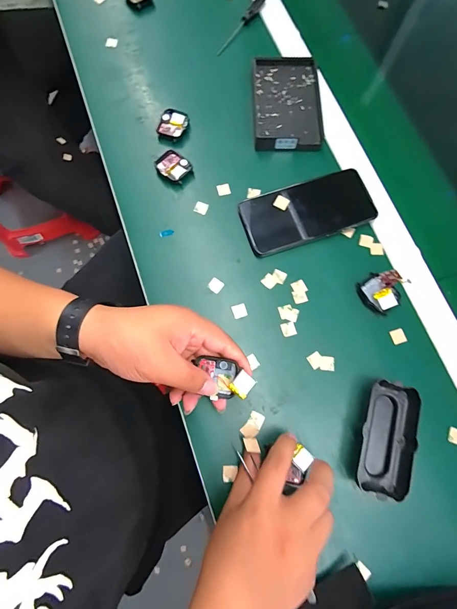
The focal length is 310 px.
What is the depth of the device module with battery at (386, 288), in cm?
35.9
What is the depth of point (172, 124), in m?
0.421
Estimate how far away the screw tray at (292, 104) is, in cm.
43.3
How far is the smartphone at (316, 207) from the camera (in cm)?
39.3
